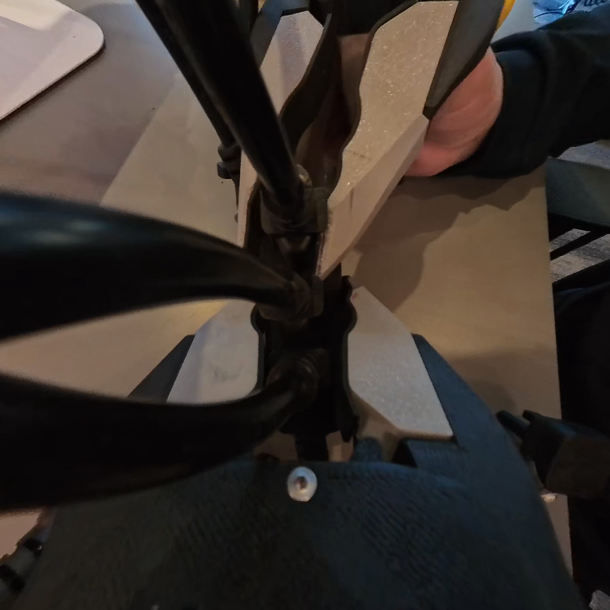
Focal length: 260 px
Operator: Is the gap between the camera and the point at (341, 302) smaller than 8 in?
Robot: Yep
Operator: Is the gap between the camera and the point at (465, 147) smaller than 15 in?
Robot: Yep
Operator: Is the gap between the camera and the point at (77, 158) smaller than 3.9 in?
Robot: Nope
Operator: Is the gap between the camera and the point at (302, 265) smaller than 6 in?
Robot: Yep
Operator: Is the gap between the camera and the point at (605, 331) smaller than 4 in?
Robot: Nope
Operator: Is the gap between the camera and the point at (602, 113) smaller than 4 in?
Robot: Nope
